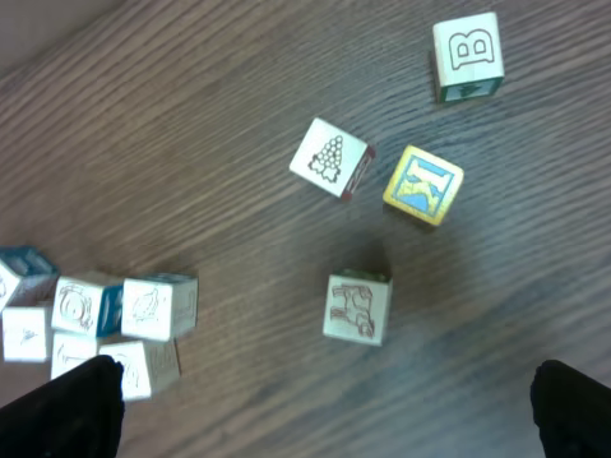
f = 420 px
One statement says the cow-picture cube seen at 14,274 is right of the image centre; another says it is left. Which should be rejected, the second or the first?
The first
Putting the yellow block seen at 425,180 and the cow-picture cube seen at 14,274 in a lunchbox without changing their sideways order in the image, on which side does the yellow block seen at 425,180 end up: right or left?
Right
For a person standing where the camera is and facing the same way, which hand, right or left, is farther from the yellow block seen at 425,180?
Left
